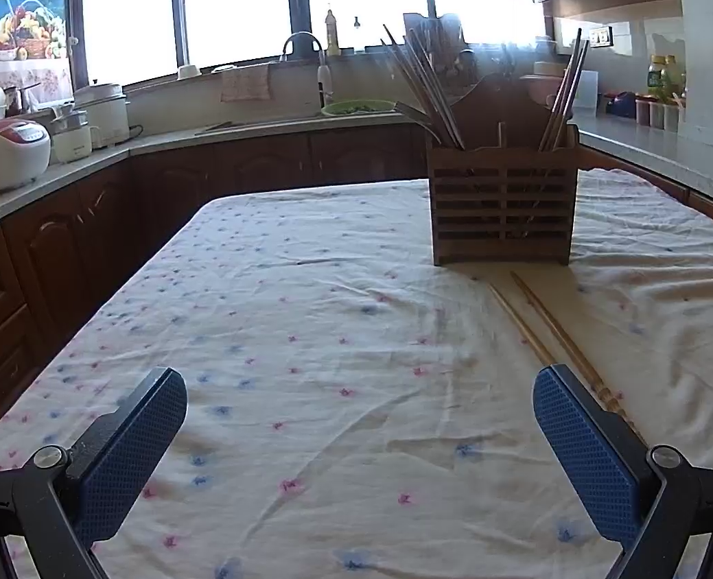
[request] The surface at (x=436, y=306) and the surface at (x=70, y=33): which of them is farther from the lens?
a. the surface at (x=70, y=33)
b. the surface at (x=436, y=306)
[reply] a.
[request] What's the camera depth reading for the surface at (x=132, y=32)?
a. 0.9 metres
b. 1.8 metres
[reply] b.
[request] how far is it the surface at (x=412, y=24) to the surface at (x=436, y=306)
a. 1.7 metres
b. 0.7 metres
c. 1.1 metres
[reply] a.
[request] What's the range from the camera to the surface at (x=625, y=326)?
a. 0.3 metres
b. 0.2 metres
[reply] a.
